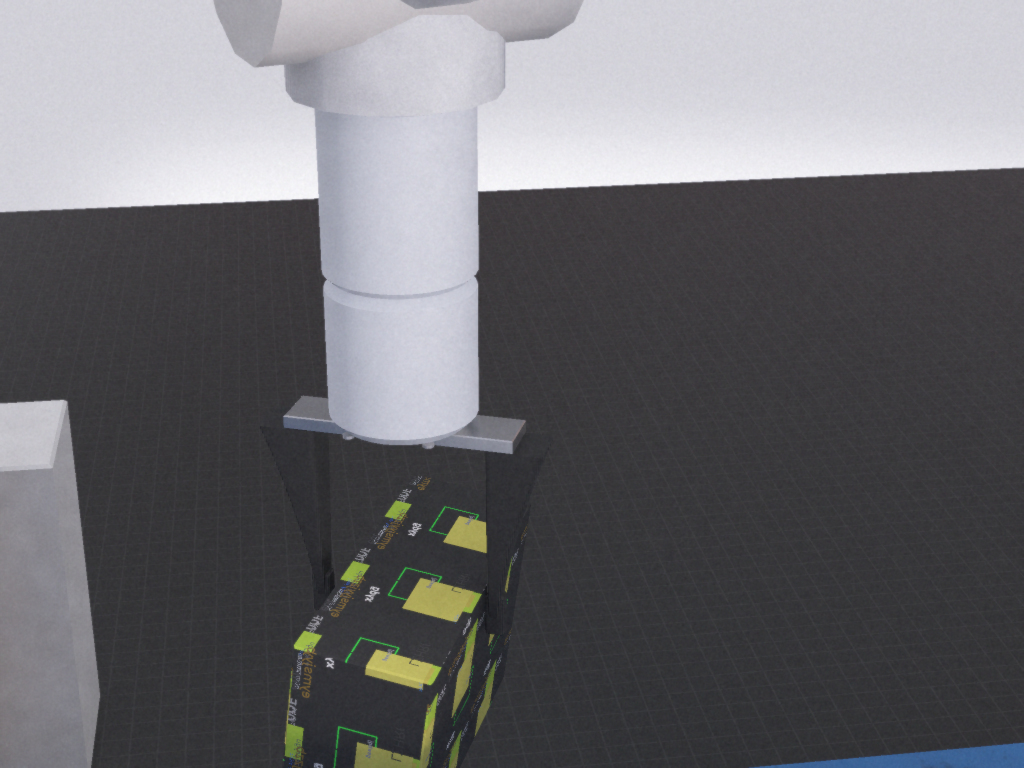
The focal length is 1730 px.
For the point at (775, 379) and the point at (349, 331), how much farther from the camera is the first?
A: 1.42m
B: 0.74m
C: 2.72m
C
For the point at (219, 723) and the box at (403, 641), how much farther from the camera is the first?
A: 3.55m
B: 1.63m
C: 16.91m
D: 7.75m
B
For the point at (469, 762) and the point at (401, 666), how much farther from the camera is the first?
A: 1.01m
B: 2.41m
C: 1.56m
C
